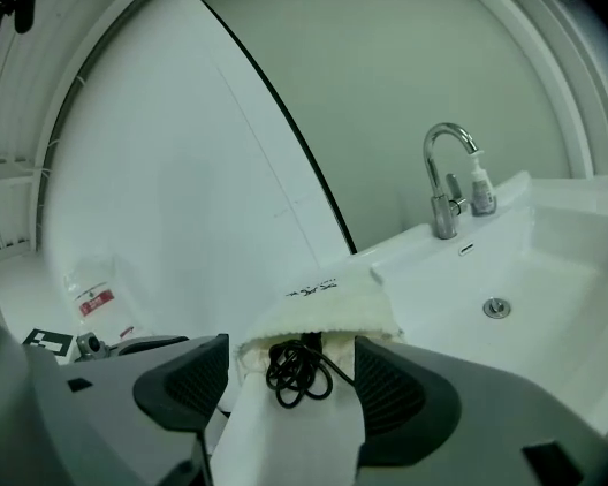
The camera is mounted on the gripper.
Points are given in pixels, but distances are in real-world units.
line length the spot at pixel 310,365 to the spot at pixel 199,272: 52.4 centimetres
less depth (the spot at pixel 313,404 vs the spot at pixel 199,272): the spot at pixel 313,404
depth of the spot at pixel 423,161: 54.0 centimetres
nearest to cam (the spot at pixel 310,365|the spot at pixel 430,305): the spot at pixel 310,365
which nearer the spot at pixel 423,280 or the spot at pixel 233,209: the spot at pixel 423,280
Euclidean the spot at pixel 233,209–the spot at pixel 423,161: 66.7 centimetres
